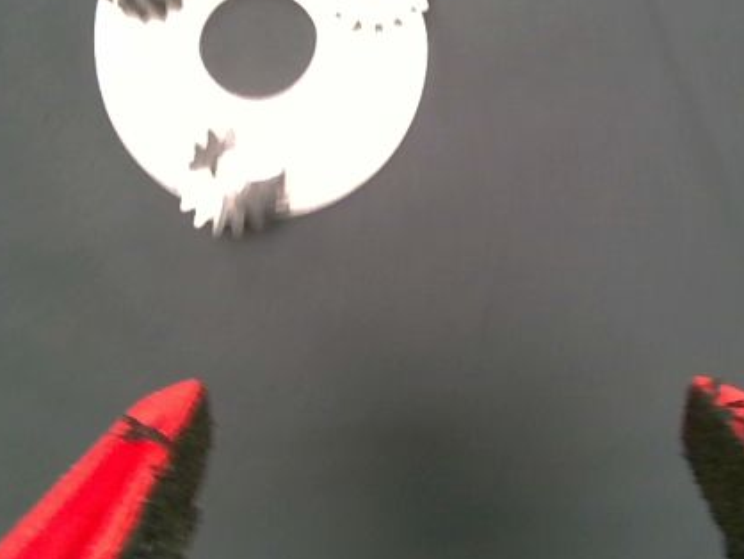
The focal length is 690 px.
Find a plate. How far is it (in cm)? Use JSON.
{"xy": [346, 104], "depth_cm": 27.9}
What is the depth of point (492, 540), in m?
0.295
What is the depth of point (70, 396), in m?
0.299
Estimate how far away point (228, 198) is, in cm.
27.7
